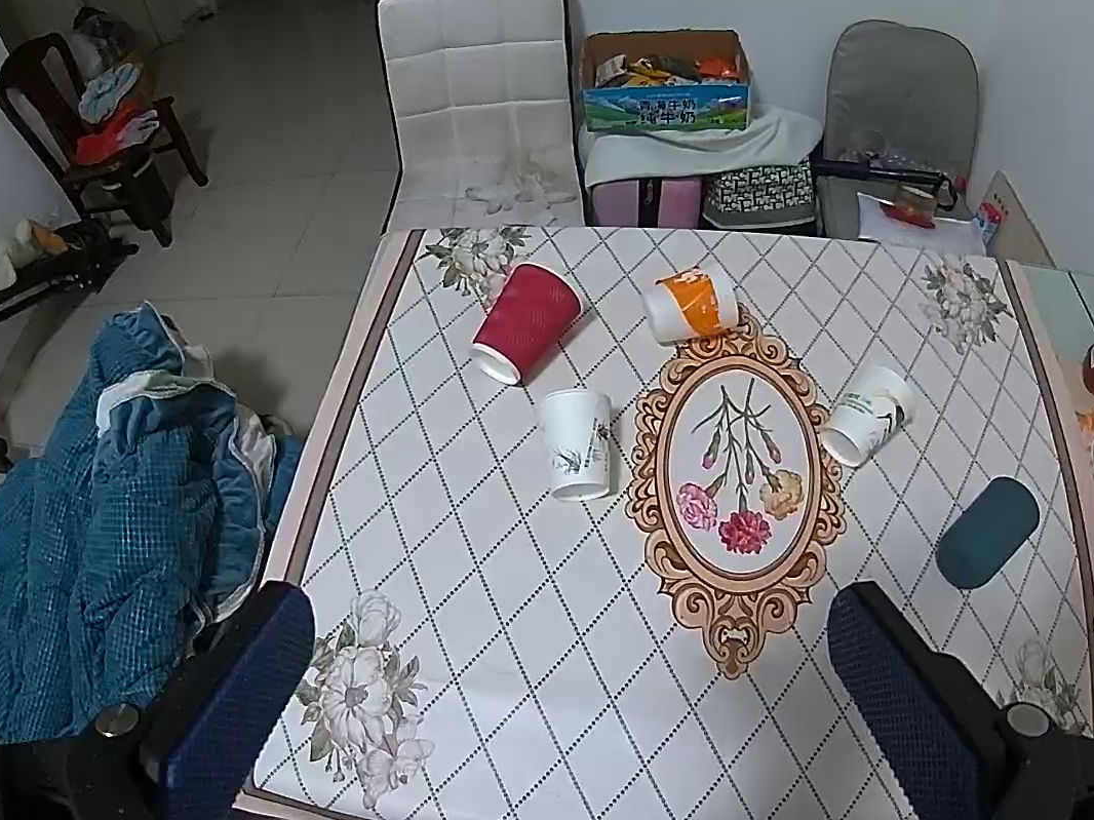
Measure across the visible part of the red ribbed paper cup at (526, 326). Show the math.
Actual size ≈ 8.2 cm
Opposite edges: (491, 305), (558, 346)
Size in the image = √((558 - 491)² + (346 - 305)²) = 79 px
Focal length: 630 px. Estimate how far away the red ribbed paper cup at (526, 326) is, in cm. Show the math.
Depth = focal length × actual size / size in the image = 630 × 8.2 / 79 = 65.4 cm
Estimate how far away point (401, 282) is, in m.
0.758
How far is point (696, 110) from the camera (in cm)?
114.3
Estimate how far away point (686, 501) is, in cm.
58.4
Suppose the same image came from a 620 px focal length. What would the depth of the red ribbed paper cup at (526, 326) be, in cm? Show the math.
Depth = focal length × actual size / size in the image = 620 × 8.2 / 79 = 64.4 cm
